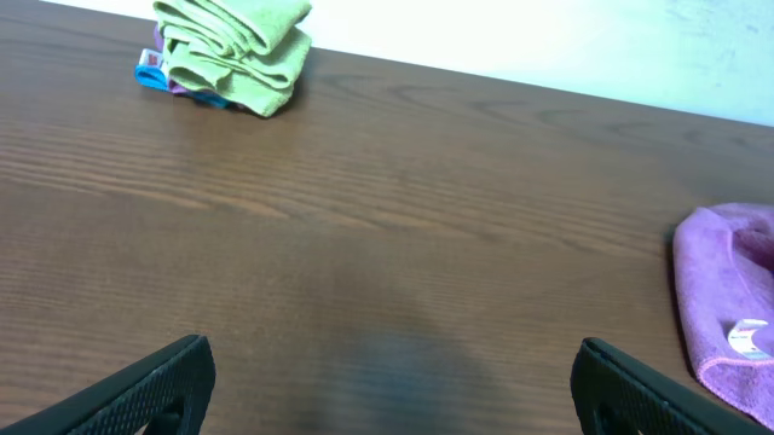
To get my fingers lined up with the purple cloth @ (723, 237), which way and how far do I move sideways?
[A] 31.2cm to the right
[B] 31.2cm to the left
A

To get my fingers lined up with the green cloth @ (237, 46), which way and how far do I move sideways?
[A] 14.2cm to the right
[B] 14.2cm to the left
B

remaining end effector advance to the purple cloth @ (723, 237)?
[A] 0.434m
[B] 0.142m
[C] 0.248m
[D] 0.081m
C

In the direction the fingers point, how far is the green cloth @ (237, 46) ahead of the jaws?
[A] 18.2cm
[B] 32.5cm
B

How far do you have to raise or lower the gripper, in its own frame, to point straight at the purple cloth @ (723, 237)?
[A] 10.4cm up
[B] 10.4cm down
B

